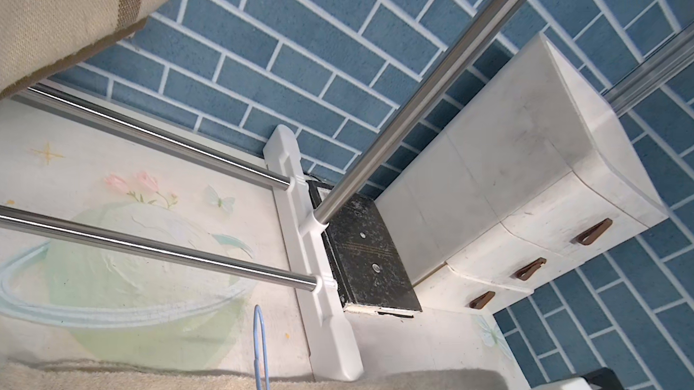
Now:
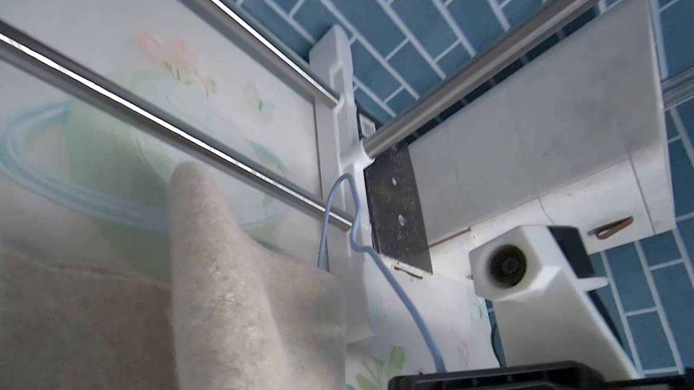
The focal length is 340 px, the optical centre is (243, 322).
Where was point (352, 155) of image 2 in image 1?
[307, 224]
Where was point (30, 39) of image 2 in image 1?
[8, 208]
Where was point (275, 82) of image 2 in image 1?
[233, 180]
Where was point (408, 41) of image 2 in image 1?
[348, 119]
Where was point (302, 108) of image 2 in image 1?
[261, 195]
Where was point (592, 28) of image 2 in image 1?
[506, 70]
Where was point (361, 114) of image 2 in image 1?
[318, 186]
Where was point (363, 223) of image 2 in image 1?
[327, 281]
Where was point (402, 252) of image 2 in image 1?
[383, 297]
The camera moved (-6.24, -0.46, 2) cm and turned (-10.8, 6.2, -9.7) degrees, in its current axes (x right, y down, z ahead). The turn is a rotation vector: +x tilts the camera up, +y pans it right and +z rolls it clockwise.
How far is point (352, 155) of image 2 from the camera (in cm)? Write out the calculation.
In image 1: (307, 224)
Lens distortion: small, but non-square pixels can throw off triangulation
Depth by eye ≈ 38.5 cm
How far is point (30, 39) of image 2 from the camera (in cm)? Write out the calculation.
In image 1: (8, 208)
Lens distortion: small, but non-square pixels can throw off triangulation
Depth by eye ≈ 19.8 cm
